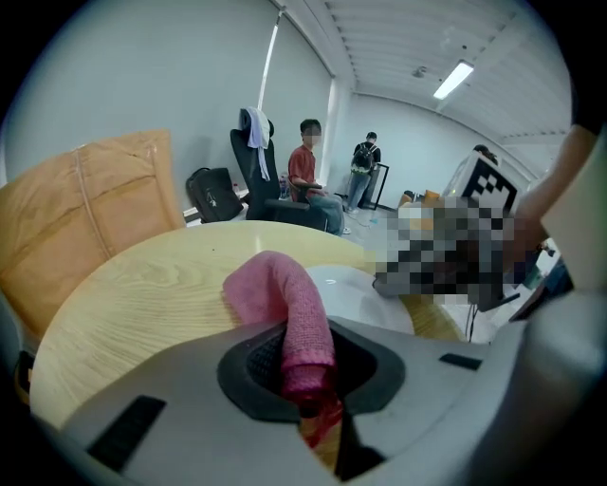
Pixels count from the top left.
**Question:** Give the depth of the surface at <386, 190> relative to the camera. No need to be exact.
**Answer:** 303 cm

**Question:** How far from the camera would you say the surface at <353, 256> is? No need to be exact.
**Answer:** 26 cm

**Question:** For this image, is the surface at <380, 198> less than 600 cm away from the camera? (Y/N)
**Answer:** Y

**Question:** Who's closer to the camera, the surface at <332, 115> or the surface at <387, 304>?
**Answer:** the surface at <387, 304>

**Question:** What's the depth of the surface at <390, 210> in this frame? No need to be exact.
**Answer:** 316 cm

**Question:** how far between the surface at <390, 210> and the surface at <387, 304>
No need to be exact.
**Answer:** 373 cm

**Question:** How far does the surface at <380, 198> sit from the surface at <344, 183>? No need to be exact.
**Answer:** 97 cm

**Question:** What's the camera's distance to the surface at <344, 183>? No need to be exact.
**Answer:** 332 cm

